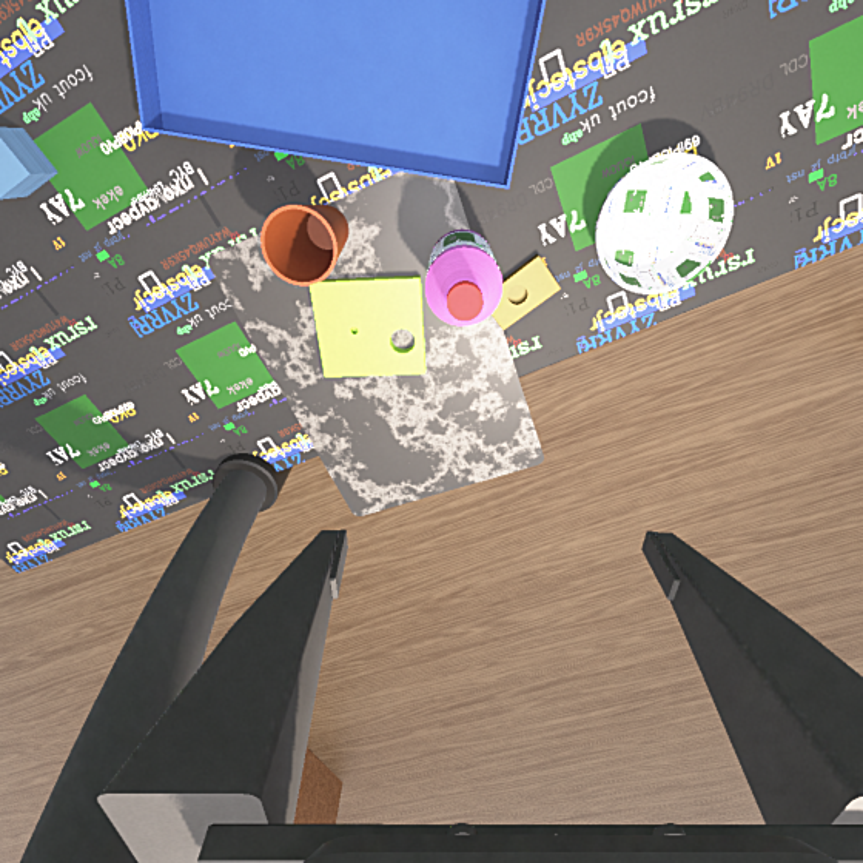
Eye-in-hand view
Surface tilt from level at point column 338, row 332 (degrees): 0
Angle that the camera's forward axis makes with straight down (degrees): 30
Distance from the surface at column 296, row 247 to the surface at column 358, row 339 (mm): 121
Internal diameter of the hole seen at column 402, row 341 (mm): 30
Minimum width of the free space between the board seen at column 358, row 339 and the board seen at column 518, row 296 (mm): 66
